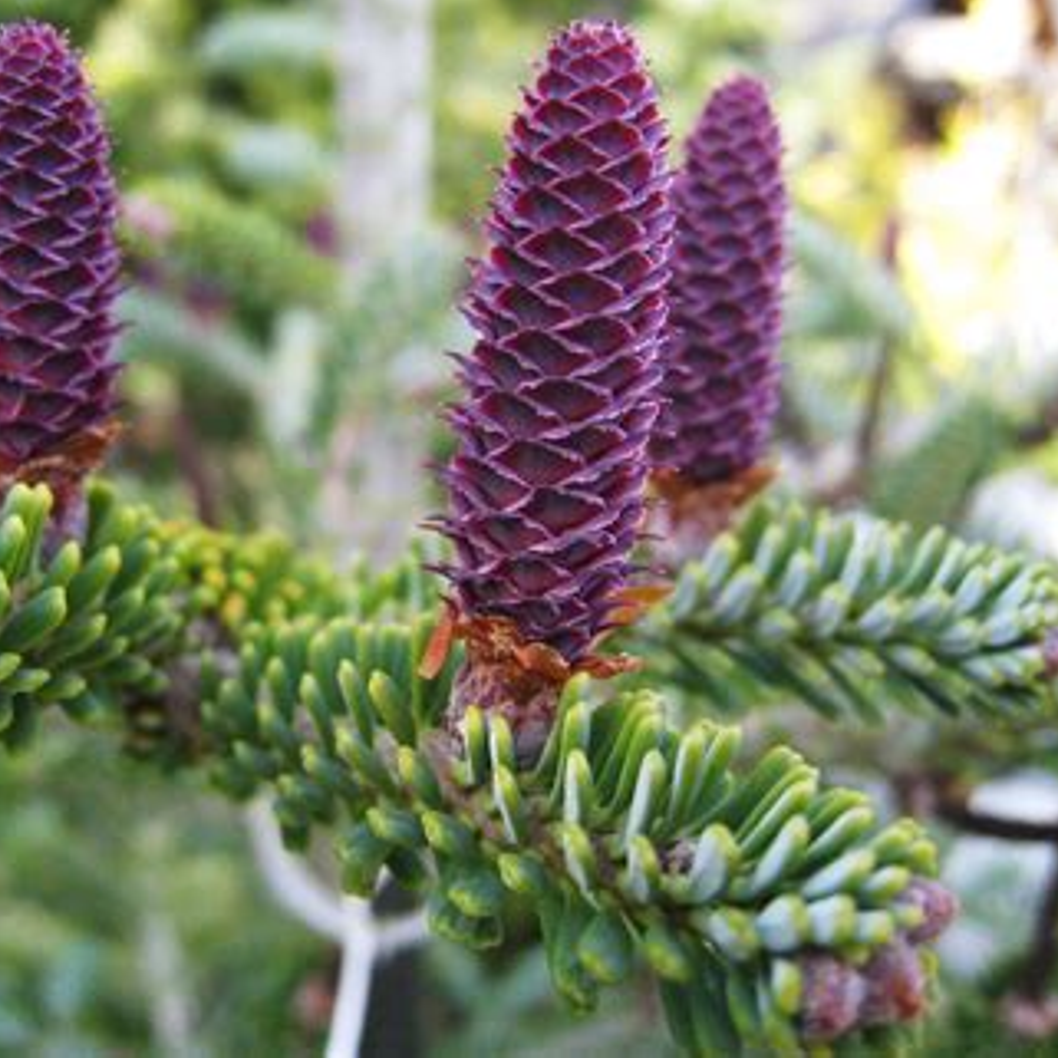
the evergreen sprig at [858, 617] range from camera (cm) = 19.7
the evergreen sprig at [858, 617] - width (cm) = 2.0
